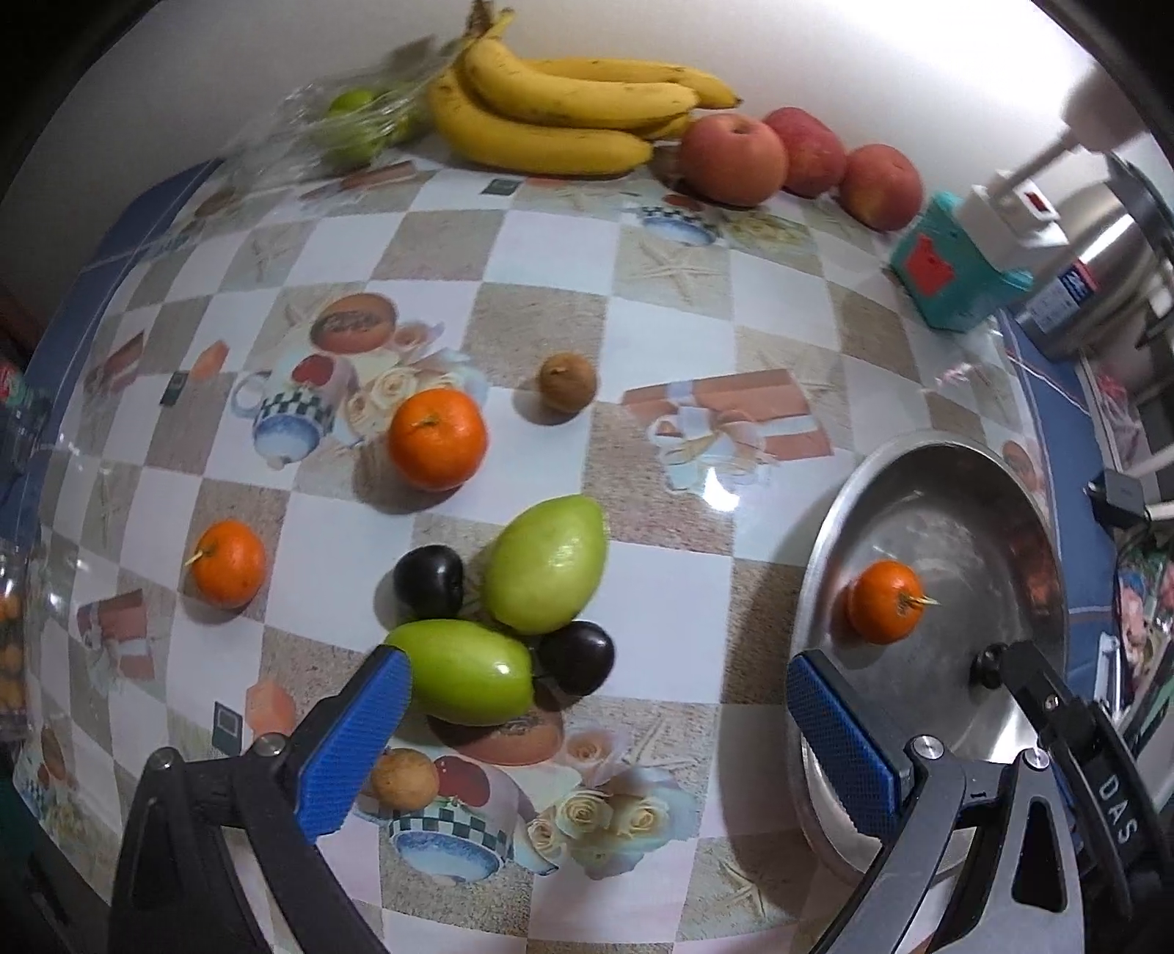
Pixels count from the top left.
Prompt: Is the green mango seen at (470, 674) or is the steel plate seen at (931, 501) the farther one from the camera? Tell me briefly.
Response: The steel plate is the more distant one.

Prompt: Between the teal box seen at (935, 263) and the brown fruit seen at (569, 382), which is nearer the lens? Tell me briefly.
Response: The brown fruit sits closer.

